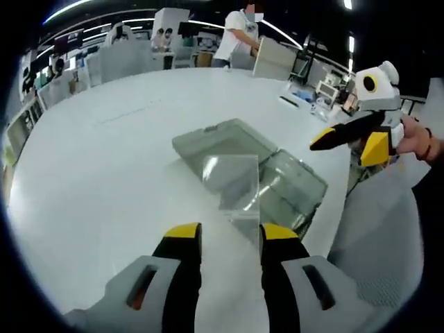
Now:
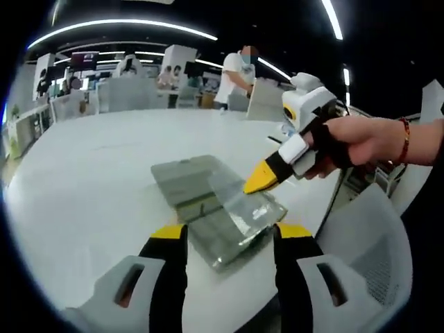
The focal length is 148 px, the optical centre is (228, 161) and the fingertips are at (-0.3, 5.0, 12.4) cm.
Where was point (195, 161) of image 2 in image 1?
[222, 127]
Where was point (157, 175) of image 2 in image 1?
[181, 148]
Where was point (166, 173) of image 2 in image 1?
[192, 144]
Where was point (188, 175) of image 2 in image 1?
[218, 143]
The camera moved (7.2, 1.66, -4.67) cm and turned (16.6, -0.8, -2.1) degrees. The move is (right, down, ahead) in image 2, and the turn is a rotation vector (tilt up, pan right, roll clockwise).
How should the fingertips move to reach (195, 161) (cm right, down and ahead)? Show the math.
Same point in image 1: (222, 127)
Lens distortion: small
With the camera's turn undone = (222, 127) rotated by (-16.6, 0.8, 2.1) degrees = (225, 170)
Shift in x = 225 - 195 = 30 px
Pixels from centre = 225 - 228 = -3 px
Depth = (focal length · move right - pixels from centre · move ahead) / shift = (148 · 7.2 - (-3) · (-4.67)) / 30 = (1065.6 - 14.01) / 30 = 1051.59 / 30 = 35.1 cm
Right of the camera ≈ -8.1 cm
Down from the camera ≈ 0.2 cm
Offset = (right, down, depth) - fingertips = (-8.1, 0.2, 35.1) - (-0.3, 5.0, 12.4) = (-7.8, -4.8, 22.7) cm
If I closed now, would that point be between the fingertips? no
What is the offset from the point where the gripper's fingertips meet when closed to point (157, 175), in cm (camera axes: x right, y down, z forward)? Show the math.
Same point in image 1: (181, 148)
Lens distortion: too large to triangulate
Depth by eye ≈ 26.9 cm
Right of the camera ≈ -14.2 cm
Down from the camera ≈ 2.8 cm
Offset = (right, down, depth) - fingertips = (-14.2, 2.8, 26.9) - (-0.3, 5.0, 12.4) = (-13.9, -2.2, 14.5) cm
If I closed now, would that point be between the fingertips? no
